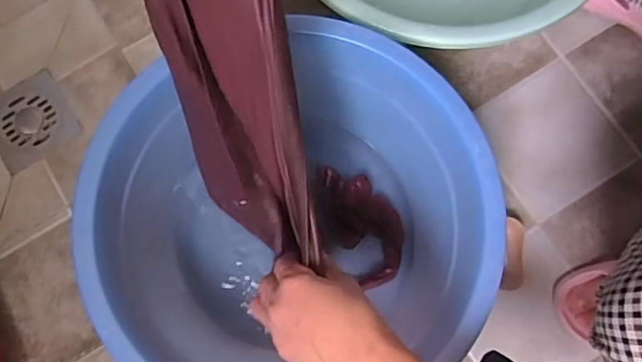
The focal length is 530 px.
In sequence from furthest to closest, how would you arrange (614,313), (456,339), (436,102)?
(436,102)
(456,339)
(614,313)

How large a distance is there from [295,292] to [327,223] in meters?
0.19

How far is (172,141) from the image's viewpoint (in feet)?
1.87

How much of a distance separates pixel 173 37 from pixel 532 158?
43.4 centimetres

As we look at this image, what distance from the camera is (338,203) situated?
58.4 cm

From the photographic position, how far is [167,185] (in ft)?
1.88

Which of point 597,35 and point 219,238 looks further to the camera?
point 597,35

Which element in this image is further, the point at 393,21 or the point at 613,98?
the point at 613,98

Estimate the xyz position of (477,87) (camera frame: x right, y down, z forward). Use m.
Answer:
(0.189, -0.112, 0.662)

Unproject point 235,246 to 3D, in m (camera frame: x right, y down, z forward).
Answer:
(-0.098, 0.075, 0.595)

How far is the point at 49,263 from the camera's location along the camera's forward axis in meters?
0.58

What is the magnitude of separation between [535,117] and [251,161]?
13.96 inches

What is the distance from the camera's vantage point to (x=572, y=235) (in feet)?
2.05

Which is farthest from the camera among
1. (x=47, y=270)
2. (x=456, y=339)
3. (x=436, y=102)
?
(x=47, y=270)

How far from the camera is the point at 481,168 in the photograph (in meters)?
0.47

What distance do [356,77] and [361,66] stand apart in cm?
1.6

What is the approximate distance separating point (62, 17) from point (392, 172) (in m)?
0.45

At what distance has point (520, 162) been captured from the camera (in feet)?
2.07

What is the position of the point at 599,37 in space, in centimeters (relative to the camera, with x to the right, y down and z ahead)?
(33.8, -17.4, 67.9)

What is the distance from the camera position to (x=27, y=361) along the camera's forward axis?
1.822 feet

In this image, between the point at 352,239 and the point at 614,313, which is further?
the point at 352,239

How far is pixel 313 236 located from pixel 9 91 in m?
0.45

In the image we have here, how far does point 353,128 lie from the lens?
585 mm
